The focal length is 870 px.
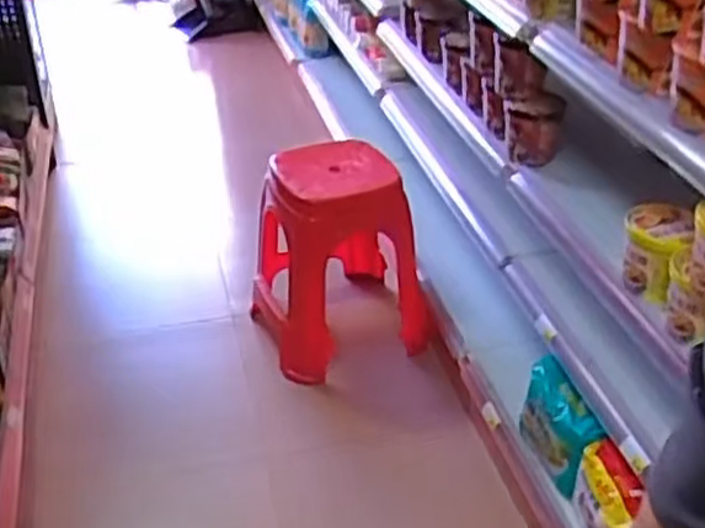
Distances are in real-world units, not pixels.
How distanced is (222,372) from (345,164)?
1.746 ft

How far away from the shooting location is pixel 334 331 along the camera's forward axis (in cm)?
202.1

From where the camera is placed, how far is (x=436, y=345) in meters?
1.943

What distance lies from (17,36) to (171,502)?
4.415 ft

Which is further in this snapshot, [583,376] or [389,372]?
[389,372]

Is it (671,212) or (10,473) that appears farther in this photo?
(10,473)

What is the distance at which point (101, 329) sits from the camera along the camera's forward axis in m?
1.967

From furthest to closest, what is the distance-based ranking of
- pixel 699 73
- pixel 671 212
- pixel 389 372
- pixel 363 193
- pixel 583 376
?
pixel 389 372 > pixel 363 193 > pixel 583 376 > pixel 671 212 > pixel 699 73

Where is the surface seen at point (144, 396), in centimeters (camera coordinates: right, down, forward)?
(-44.1, 28.2, 183.6)

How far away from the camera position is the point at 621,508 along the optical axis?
4.256ft

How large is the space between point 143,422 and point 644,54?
119.7 centimetres

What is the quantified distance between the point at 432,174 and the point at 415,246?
0.403 meters

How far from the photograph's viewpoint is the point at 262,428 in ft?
6.102

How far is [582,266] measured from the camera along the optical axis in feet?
5.662

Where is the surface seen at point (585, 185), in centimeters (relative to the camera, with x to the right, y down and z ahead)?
(43.9, -14.8, 163.9)

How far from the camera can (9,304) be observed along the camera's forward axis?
1.784 meters

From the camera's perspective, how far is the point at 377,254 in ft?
6.790

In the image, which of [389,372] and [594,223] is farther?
[389,372]

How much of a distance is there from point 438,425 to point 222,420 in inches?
18.48

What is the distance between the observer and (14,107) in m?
2.255

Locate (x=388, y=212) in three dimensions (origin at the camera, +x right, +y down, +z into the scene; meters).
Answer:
(0.075, -0.109, 1.827)

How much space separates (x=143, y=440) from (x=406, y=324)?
613 mm

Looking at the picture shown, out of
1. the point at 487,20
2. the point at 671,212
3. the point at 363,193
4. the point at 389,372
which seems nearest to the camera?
the point at 671,212
